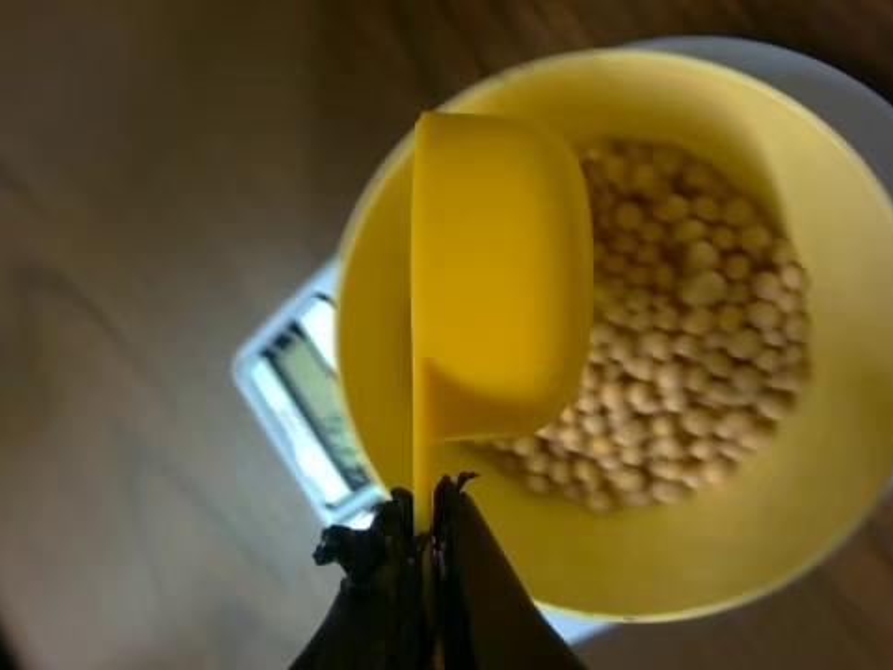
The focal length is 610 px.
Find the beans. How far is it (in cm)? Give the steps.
Position in the image: (685, 373)
Endpoints: (609, 510), (727, 177)
Size in pixels = sqrt((727 - 609)^2 + (510 - 177)^2) = 353 px
Real size ≈ 8.9 cm
Distance = focal length * real size / size in pixels = 610 * 8.9 / 353 = 15.4 cm
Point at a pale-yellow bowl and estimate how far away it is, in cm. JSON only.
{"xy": [862, 464], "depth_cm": 11.8}
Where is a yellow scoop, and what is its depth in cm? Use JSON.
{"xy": [499, 261], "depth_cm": 9.4}
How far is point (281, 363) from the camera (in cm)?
23.8
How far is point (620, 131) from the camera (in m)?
0.148
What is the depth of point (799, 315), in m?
0.140
